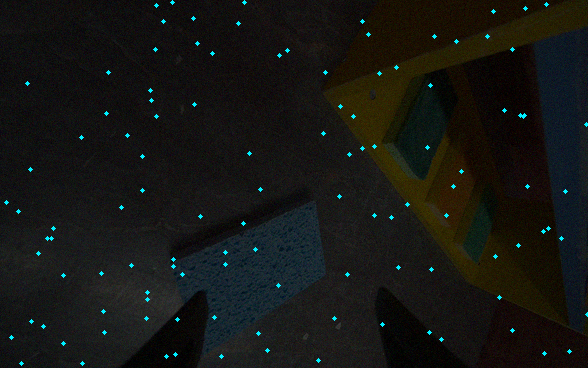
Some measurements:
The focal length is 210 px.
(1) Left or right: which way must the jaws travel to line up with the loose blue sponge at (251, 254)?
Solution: Left
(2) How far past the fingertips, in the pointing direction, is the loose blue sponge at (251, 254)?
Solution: Approx. 61 mm
